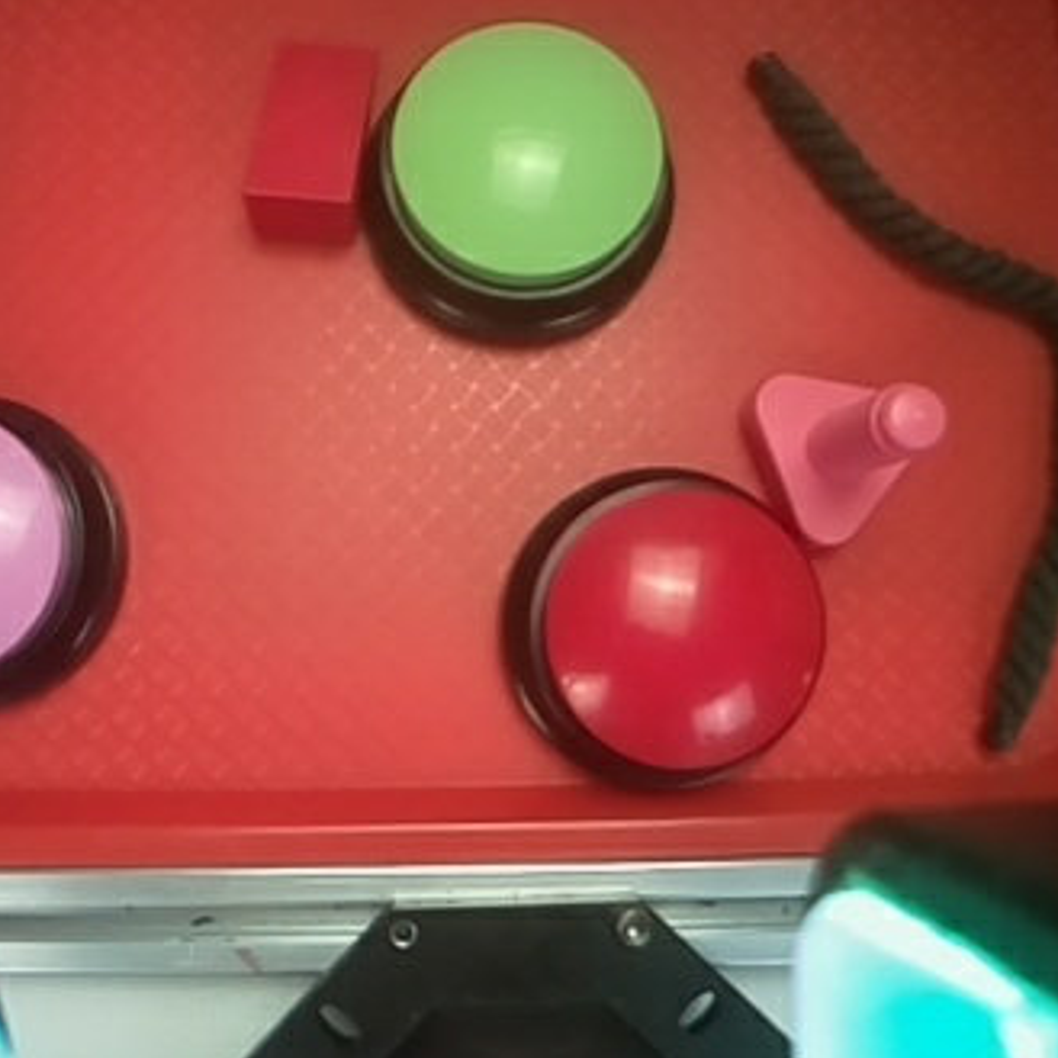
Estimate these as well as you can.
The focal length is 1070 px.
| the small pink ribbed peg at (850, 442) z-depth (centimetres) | 27.3 |
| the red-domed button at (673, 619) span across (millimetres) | 75 |
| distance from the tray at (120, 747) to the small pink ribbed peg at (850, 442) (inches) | 8.3 |
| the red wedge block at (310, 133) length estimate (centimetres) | 5.8 |
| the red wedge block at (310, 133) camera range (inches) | 11.5 |
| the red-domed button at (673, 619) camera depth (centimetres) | 26.3 |
